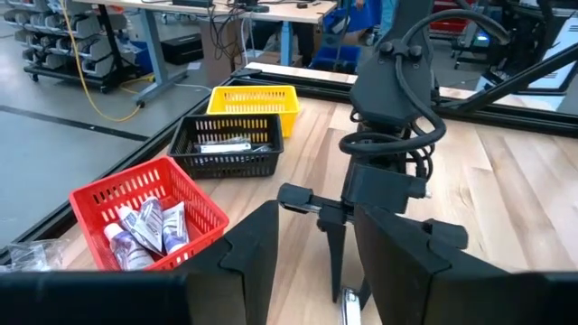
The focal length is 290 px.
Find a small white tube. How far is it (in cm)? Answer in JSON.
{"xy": [175, 236], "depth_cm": 31.3}
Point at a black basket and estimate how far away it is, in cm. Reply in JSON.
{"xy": [201, 129], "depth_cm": 47.2}
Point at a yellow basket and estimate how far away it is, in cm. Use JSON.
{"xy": [237, 99], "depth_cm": 56.8}
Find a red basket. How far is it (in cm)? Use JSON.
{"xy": [157, 179], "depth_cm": 37.3}
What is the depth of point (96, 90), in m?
2.65
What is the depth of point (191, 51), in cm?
323.4
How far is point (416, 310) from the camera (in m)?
0.06
